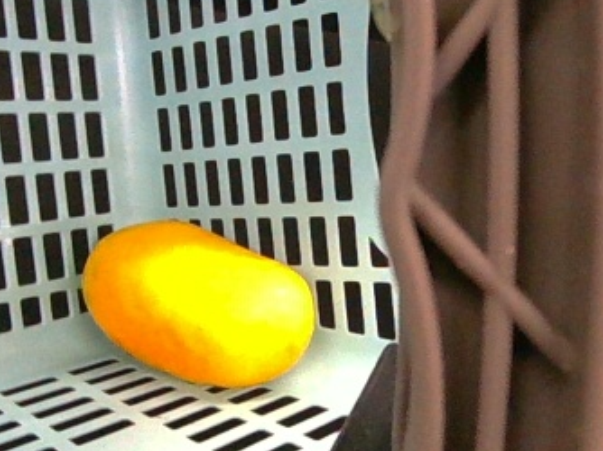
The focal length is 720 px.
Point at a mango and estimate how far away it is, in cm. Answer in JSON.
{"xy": [201, 305], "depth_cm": 28.2}
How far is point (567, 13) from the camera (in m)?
0.06
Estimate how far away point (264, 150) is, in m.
0.31
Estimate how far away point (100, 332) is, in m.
0.33
